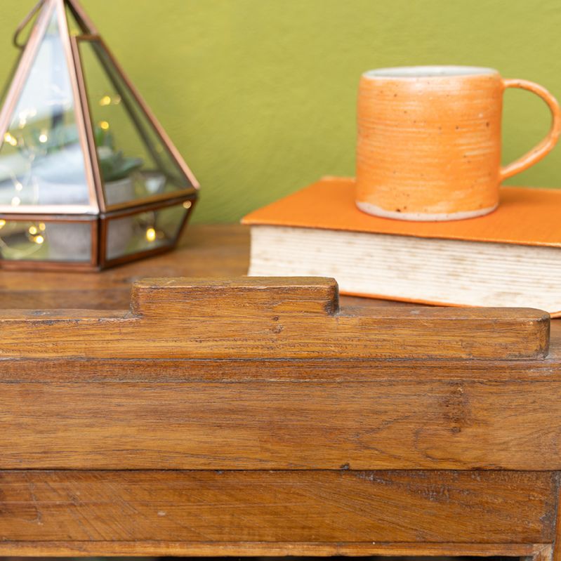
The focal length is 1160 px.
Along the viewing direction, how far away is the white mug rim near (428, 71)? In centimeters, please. About 69.8 cm.
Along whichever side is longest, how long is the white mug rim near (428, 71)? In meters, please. About 0.080 m.
